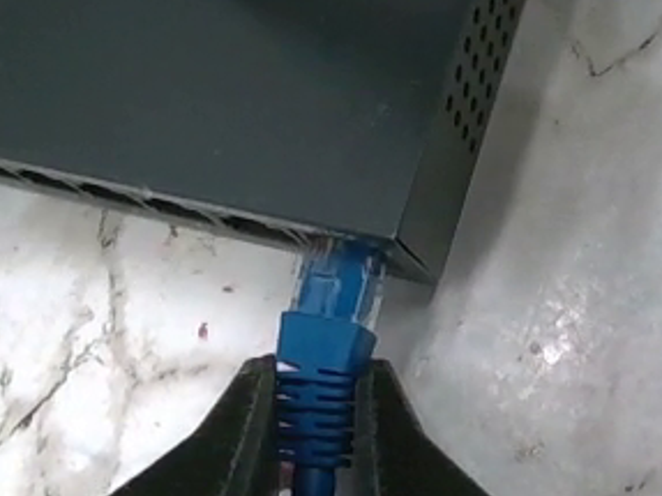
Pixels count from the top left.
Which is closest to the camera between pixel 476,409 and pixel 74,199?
Pixel 476,409.
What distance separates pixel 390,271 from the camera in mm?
152mm.
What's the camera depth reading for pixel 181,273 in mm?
173mm.
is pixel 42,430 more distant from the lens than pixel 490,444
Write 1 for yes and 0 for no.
1
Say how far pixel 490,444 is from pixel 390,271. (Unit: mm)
33mm.
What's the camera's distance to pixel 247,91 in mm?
151mm.
